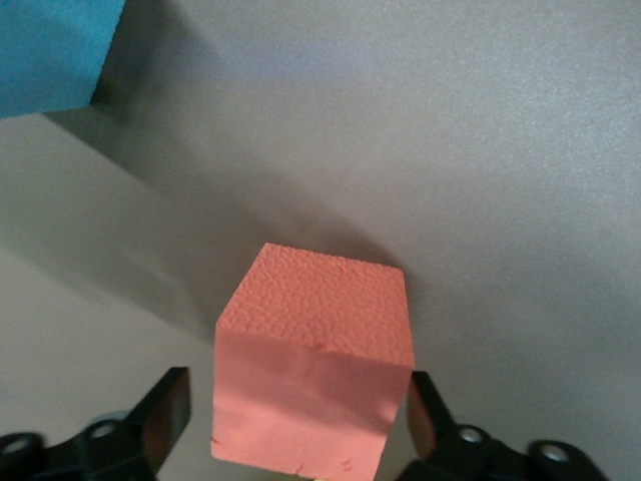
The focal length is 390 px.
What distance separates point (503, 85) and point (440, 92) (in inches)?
0.80

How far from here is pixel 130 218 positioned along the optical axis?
0.551ft

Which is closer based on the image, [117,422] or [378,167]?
[117,422]

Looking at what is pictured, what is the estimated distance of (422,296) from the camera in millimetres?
166

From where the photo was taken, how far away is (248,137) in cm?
14.6

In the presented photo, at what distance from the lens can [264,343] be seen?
11.4 centimetres

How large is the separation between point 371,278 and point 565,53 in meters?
0.098

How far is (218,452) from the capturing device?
0.455 ft

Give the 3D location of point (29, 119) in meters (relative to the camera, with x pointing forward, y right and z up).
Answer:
(0.154, -0.118, 0.050)

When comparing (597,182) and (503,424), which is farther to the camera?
(503,424)

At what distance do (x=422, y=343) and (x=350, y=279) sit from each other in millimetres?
55

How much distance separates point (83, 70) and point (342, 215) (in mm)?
106

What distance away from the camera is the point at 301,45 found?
0.428 ft

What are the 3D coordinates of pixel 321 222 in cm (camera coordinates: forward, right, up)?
(15.8, -0.1, 0.9)

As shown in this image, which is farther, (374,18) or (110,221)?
(110,221)

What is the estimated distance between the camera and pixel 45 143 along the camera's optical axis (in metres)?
0.158

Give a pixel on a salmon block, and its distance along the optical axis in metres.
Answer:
[315, 352], 0.113 metres

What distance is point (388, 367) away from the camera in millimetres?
112
